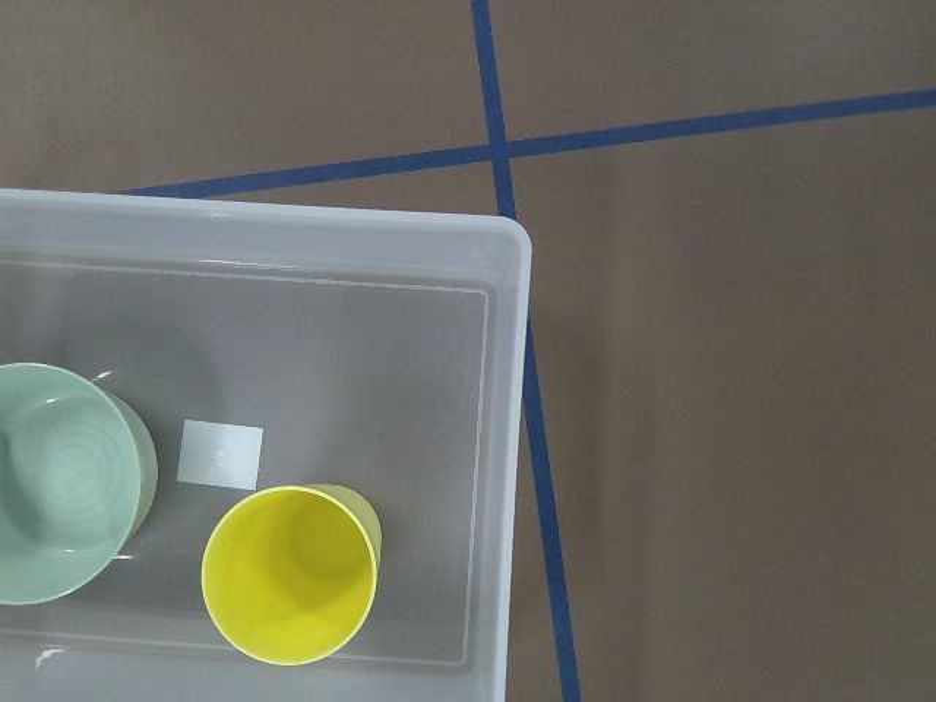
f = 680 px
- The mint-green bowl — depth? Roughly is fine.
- 38 centimetres
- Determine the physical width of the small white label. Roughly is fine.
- 5 centimetres
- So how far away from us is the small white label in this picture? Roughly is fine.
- 39 centimetres
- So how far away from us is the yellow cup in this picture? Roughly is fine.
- 37 centimetres
